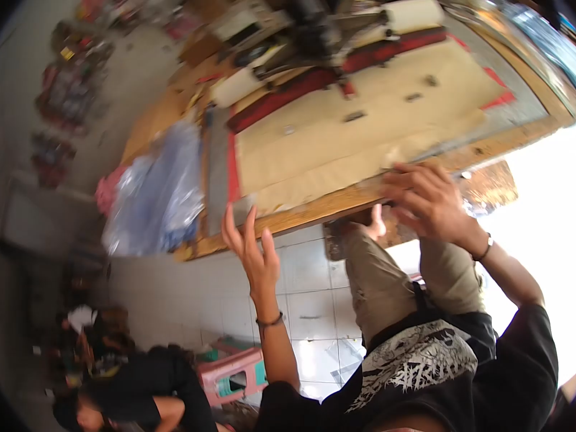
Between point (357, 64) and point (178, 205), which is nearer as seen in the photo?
point (357, 64)

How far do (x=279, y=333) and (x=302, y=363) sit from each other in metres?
1.073

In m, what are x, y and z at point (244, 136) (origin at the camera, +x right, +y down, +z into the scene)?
(-0.098, -0.178, 0.471)

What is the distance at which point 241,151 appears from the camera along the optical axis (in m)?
0.467

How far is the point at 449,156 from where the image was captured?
0.825 feet

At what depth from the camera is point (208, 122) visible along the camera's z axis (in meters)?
0.573

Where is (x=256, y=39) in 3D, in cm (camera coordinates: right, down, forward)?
(-8.5, -47.2, 44.8)

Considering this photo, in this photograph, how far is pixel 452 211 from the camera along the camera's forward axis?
0.240 metres

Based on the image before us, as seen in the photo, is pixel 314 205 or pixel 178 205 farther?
pixel 178 205

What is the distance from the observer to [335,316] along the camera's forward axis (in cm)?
116.5

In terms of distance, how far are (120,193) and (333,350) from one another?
1.321 metres

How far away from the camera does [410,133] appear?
29.0 cm

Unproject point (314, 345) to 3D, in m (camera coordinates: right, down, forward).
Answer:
(0.163, 0.797, 1.184)

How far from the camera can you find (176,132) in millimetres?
486

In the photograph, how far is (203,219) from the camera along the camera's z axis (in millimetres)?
493

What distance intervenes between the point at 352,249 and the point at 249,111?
0.474 meters

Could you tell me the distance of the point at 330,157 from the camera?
350 millimetres

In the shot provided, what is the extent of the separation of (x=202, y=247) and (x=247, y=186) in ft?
0.577

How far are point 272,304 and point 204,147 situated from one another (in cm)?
44.0

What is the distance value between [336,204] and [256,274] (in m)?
0.182
